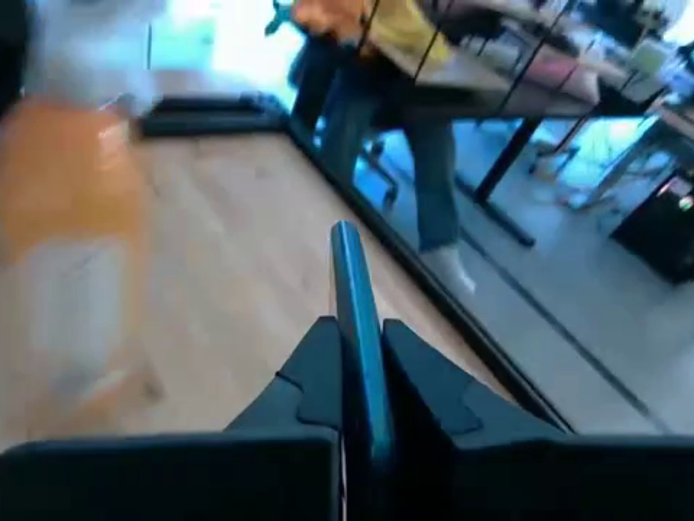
Compared with the thin dark slab at [354, 348], the spot at pixel [307, 26] is farther from the lens by 107.1 cm.
Compared with the spot at pixel [156, 133], the spot at pixel [382, 159] is farther from the lens by 192.1 cm.
Compared with the spot at pixel [292, 423], the spot at pixel [438, 290] is farther from the lens by 50.2 cm.
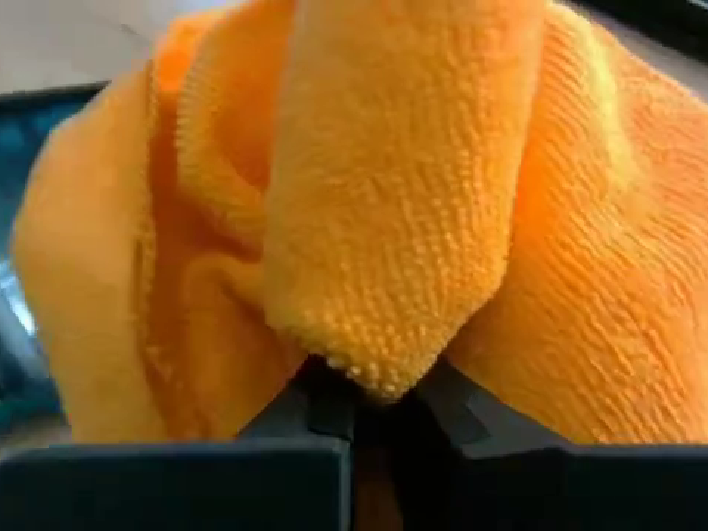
Compared with the spot at pixel [503, 500], the orange cloth at [406, 221] is farther from the lens by 3.1 cm.
